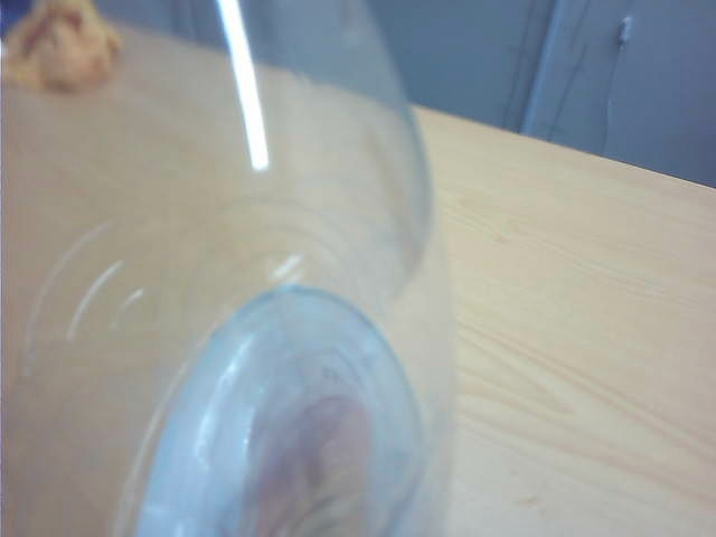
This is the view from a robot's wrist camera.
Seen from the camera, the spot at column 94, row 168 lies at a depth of 476 mm.
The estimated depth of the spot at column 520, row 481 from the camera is 250 mm.
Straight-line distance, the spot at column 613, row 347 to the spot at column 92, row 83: 654 mm.
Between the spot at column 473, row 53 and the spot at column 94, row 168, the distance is 1579 mm.
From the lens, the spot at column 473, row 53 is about 1770 mm away.
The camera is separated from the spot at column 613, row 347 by 328 mm.
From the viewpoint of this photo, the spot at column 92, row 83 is 640 mm away.
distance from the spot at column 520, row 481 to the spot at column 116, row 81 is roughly 655 mm
